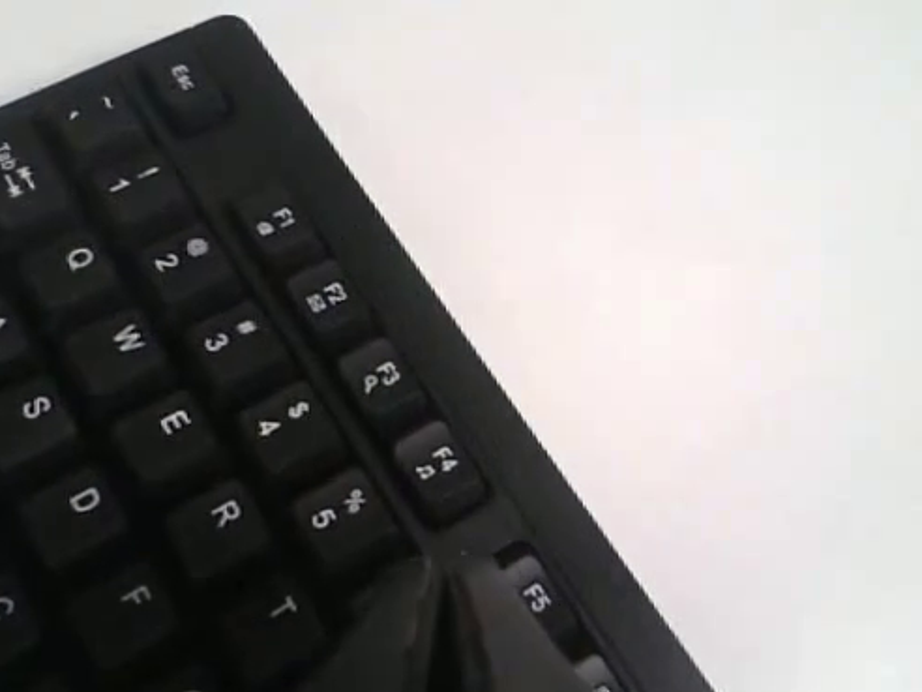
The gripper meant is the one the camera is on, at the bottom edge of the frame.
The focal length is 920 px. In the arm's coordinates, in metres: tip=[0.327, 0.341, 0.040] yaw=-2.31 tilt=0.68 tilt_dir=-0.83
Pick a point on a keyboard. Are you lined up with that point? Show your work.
Keyboard: pixel (158, 394)
Going straight down, the gripper lands at: (418, 682)
Offset right in the picture ≈ -0.047 m
Offset up in the picture ≈ 0.049 m
Picture right, in the arm's axes = (cos(yaw), sin(yaw)) = (cos(-2.31), sin(-2.31)) = (-0.674, -0.739)
Picture up, in the arm's axes = (-sin(yaw), cos(yaw)) = (0.739, -0.674)
Move = offset right * picture right + offset up * picture up = -0.047 * (-0.674, -0.739) + 0.049 * (0.739, -0.674) = (0.068, 0.002) m
New position = tip + move = (0.327, 0.341) + (0.068, 0.002) = (0.395, 0.343) m
Length of the move = sqrt(0.068^2 + 0.002^2) = 0.068 m
Lined up (within 0.02 m)? 0.068 >= 0.02, so no
